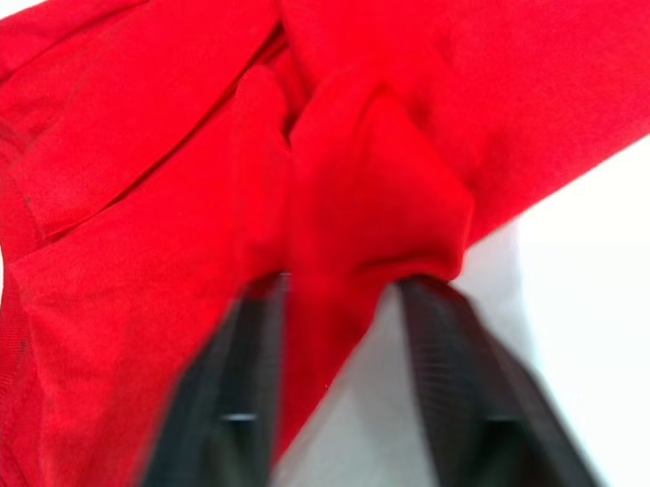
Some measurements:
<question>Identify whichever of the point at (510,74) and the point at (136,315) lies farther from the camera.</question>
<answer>point at (136,315)</answer>
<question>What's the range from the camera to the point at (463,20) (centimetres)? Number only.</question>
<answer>9.4</answer>
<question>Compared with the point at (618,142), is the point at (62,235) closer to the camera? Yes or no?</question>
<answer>No</answer>
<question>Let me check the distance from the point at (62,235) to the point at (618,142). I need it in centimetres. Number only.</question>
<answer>15.8</answer>
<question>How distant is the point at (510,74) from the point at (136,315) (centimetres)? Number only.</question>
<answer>11.5</answer>
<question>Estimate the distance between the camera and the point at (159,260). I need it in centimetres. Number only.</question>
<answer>11.5</answer>
